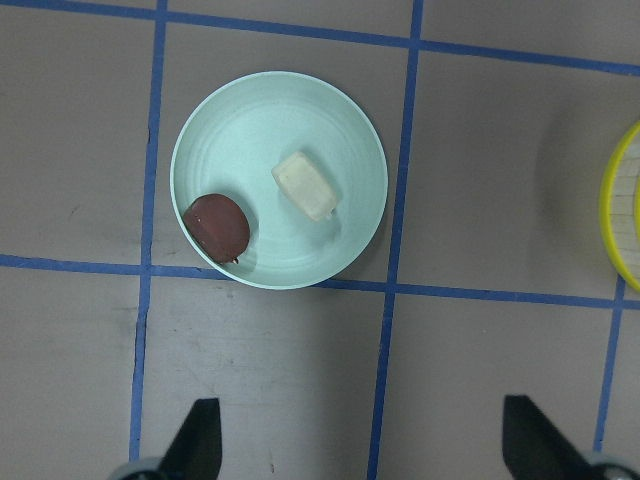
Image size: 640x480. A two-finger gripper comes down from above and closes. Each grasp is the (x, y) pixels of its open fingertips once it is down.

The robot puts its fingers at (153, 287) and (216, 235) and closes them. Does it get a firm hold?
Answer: No

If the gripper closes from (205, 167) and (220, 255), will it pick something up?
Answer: No

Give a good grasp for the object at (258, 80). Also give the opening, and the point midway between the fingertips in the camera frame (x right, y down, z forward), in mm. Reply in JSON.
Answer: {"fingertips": [[182, 246], [251, 201]], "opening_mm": 78, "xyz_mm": [-101, -14, 437]}

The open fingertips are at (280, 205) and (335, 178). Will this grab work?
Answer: Yes

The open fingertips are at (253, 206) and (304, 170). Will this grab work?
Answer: No

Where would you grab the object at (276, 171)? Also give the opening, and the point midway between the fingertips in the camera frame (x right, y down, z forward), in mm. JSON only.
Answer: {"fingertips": [[280, 207], [329, 168]], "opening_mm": 59, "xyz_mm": [-18, -49, 439]}

